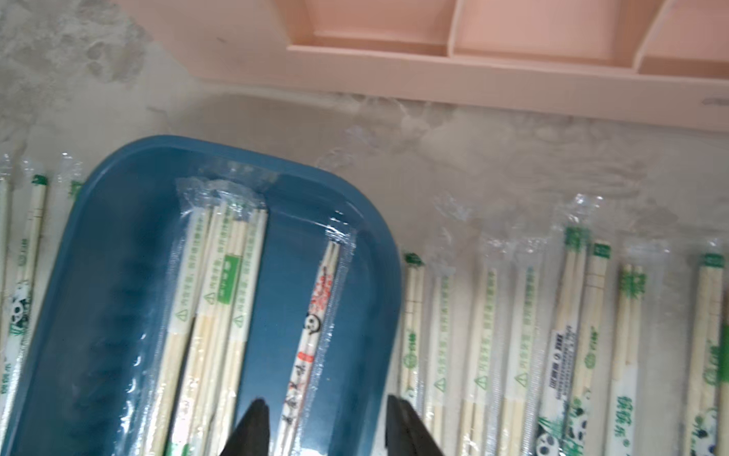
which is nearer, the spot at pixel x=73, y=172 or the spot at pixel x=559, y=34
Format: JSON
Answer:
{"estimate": "spot at pixel x=559, y=34"}
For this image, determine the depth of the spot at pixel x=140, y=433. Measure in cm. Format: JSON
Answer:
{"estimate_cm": 20.2}
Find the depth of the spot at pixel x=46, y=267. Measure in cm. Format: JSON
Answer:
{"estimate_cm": 22.3}
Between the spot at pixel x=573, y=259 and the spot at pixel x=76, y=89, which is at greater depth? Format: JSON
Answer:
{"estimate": "spot at pixel x=76, y=89"}
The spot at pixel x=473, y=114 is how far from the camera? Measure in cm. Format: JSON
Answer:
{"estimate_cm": 21.9}
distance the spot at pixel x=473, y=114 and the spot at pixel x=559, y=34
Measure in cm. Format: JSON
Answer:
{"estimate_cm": 5.3}
